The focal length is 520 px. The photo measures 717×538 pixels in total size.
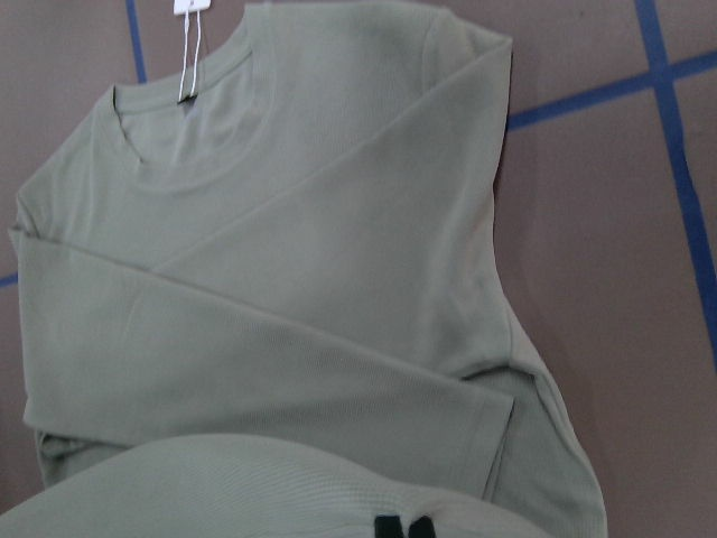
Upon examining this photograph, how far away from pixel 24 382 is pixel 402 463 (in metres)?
0.425

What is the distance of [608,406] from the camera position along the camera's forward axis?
316mm

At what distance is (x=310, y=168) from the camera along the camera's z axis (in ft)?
1.310

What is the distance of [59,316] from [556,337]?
466 millimetres

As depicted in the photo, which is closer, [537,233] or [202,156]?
[537,233]

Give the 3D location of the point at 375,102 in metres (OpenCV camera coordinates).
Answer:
(0.012, -0.121, 0.380)

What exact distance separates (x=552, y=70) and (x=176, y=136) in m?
0.312

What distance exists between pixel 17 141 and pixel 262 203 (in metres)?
0.329

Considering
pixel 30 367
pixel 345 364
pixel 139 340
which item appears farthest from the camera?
pixel 30 367

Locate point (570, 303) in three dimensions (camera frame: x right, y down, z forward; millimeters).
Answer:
(132, 23, 325)

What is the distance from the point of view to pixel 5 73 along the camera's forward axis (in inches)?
22.12

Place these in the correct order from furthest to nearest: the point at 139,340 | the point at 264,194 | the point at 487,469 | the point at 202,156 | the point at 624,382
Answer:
the point at 139,340 → the point at 202,156 → the point at 264,194 → the point at 487,469 → the point at 624,382

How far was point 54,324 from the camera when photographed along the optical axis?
1.716 feet

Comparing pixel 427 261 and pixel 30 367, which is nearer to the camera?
pixel 427 261

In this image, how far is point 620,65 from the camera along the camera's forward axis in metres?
0.313

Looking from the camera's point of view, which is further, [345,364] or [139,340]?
[139,340]

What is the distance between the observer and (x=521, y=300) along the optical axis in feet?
1.108

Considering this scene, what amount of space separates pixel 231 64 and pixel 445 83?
187mm

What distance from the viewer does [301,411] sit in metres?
0.402

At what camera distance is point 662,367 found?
0.305 metres

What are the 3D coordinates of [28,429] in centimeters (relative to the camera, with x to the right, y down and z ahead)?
(-35.0, 17.2, 54.5)

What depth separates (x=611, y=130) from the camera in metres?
0.315

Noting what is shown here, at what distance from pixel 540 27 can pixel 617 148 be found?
9.3 cm
